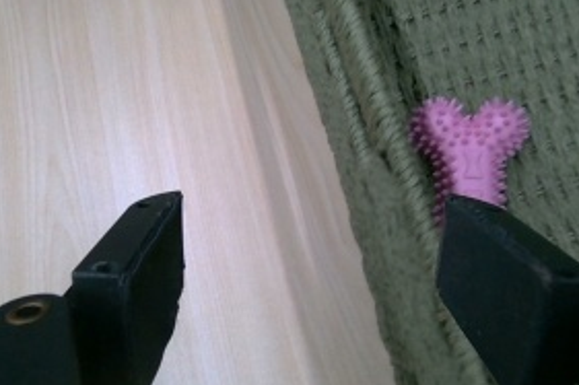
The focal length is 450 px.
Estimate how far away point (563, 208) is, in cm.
23.4
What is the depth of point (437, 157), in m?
0.227
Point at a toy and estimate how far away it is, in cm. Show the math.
Pixel: (472, 143)
Opposite edges: (430, 162), (528, 136)
Size in the image = sqrt((528 - 430)^2 + (162 - 136)^2) = 101 px
Real size ≈ 5.0 cm
Distance = focal length * real size / size in the image = 450 * 5.0 / 101 = 22.3 cm
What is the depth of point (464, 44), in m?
0.267
